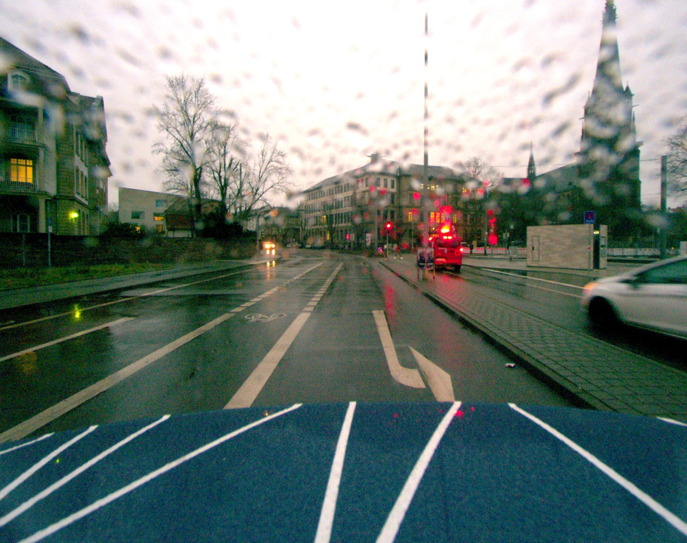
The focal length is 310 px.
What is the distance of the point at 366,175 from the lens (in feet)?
255

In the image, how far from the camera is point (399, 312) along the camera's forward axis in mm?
7706

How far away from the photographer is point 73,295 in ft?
36.9

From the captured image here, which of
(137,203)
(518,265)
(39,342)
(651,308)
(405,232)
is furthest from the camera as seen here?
(137,203)

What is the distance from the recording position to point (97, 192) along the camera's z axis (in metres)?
43.6

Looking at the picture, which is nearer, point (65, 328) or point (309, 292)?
point (65, 328)

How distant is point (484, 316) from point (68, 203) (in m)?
40.4

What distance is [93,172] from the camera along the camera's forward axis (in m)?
41.3

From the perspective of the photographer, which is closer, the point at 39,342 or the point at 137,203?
the point at 39,342

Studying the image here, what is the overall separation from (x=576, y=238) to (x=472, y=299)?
49.0ft

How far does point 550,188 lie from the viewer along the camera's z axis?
65.1 meters

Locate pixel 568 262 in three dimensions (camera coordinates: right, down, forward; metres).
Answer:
(14.03, -0.57, 18.82)

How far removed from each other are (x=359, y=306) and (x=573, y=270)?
16.8m

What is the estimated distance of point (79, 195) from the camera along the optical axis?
3538 centimetres

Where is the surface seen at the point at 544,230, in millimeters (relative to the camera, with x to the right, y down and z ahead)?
(13289, -2702, 19755)

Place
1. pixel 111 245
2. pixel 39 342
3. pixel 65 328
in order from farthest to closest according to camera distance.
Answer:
1. pixel 111 245
2. pixel 65 328
3. pixel 39 342

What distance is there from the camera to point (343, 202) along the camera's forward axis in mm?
78551

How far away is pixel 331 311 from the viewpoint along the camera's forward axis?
8.03m

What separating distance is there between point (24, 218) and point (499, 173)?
72.8m

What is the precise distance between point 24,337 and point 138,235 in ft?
73.3

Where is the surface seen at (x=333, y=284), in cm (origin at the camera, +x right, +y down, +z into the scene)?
(-37, 52, 1315)

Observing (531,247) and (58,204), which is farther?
(58,204)

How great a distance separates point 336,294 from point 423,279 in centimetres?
363
